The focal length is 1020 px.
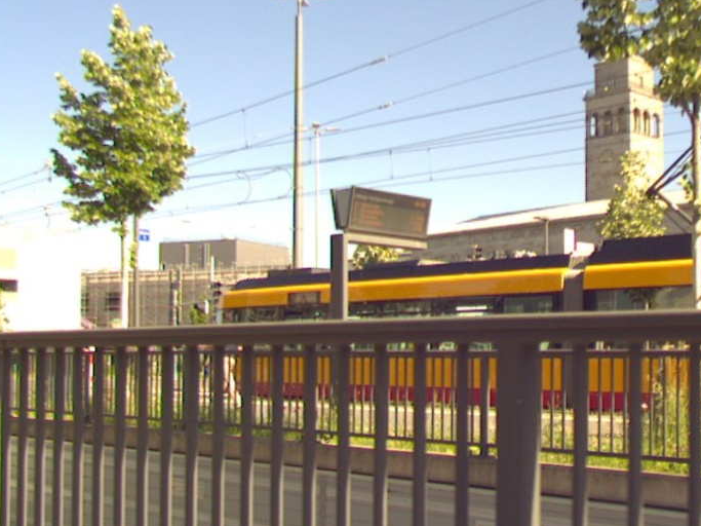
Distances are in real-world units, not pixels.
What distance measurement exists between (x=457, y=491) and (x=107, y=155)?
931cm

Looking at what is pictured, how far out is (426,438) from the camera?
11.2 meters

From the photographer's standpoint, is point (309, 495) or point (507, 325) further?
point (309, 495)

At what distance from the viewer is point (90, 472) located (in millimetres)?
14178

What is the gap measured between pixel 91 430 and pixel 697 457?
342 inches

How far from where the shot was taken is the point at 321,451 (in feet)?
35.7

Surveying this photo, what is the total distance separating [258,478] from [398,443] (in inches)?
65.8

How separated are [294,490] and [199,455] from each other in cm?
191

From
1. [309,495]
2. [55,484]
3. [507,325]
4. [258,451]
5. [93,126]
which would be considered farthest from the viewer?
[93,126]

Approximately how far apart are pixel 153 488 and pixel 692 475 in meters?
7.21

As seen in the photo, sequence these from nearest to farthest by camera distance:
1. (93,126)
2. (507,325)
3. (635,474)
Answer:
1. (507,325)
2. (635,474)
3. (93,126)

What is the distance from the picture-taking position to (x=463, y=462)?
9.49 meters

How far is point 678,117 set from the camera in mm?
9360

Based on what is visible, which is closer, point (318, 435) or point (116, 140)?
point (318, 435)

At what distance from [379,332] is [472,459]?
314 inches

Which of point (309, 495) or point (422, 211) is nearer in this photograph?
point (309, 495)

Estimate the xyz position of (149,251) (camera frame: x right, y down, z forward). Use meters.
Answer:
(-3.62, -0.18, 19.16)

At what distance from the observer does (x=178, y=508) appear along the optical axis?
12800 mm

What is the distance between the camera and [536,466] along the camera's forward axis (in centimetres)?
908

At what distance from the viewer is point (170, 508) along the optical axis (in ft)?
41.6

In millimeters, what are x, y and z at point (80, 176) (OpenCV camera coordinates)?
(-4100, -1272, 16368)

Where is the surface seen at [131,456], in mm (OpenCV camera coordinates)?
(-2809, 2446, 13501)

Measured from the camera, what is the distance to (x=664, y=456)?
870 centimetres
